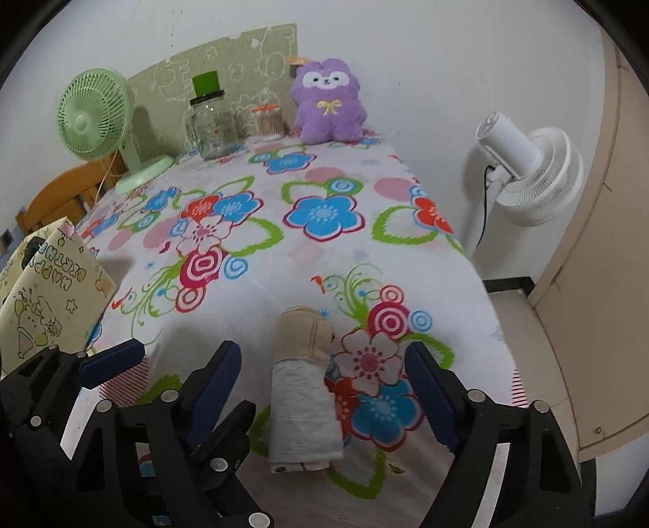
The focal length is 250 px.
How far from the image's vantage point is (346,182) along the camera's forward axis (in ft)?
0.957

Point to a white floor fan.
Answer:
[527, 174]

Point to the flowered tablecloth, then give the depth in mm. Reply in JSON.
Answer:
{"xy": [251, 308], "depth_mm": 171}

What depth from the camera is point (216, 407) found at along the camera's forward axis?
0.260 ft

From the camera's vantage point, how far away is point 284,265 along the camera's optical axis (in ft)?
0.651

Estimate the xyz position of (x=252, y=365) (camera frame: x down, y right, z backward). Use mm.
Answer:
(53, -42, -141)

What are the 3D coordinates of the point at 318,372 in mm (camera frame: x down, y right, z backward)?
(49, -2, -123)

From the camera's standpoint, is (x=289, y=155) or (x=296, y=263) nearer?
(x=296, y=263)

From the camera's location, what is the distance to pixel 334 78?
1.210 ft

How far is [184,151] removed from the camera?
53.3cm

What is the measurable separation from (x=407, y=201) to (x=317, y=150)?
21.9 cm

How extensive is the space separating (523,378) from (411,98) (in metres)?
1.063

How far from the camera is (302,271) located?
0.192 meters

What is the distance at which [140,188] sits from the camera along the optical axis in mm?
406

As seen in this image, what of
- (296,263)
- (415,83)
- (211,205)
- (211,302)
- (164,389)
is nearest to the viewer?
(164,389)

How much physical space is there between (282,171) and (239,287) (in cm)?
21.8

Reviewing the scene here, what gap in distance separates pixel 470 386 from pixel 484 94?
0.698m

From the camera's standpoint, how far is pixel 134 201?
0.359 metres

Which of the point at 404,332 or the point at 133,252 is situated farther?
the point at 133,252

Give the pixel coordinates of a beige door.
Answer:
(608, 243)
